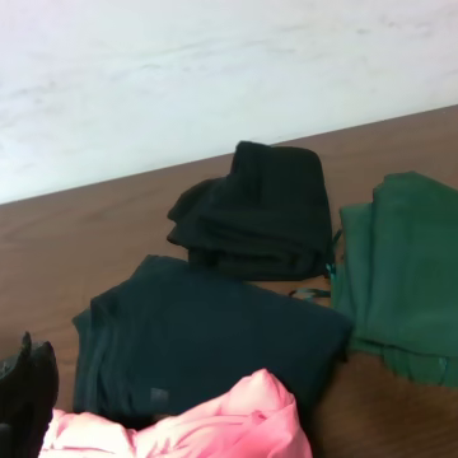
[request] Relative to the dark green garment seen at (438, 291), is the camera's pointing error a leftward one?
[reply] yes
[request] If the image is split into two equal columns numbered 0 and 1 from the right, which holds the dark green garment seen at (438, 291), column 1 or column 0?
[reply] column 0
